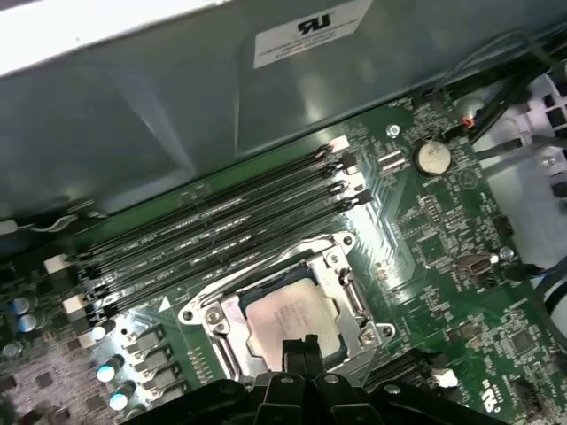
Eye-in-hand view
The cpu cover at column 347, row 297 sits 18.8 cm from the camera.
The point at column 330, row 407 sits 9.2 cm from the camera.
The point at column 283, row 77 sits 10.4 cm from the camera.
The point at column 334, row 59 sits 10.8 cm from the camera.
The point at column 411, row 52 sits 13.6 cm from the camera.
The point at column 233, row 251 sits 18.6 cm from the camera.
